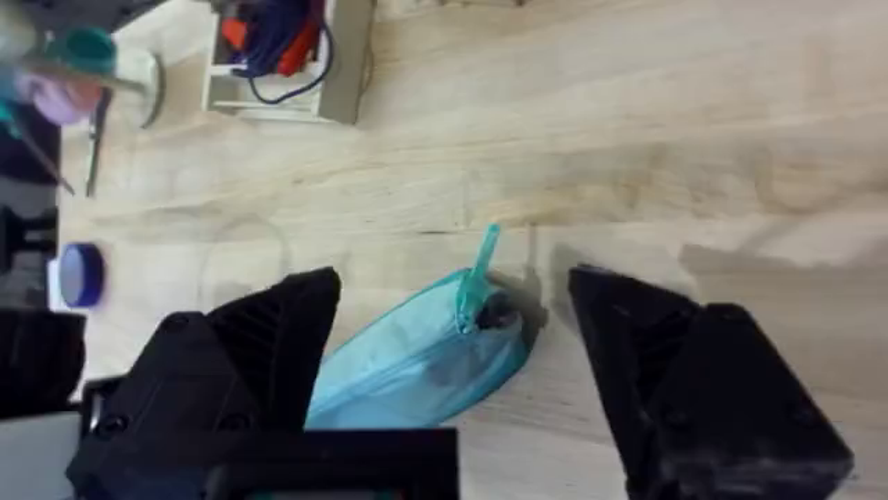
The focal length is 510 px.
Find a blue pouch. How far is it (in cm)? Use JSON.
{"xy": [436, 354], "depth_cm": 28.8}
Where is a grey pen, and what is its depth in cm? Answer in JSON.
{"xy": [97, 143], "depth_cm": 77.4}
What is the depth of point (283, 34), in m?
0.42
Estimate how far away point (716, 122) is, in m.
0.28
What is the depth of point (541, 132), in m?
0.34
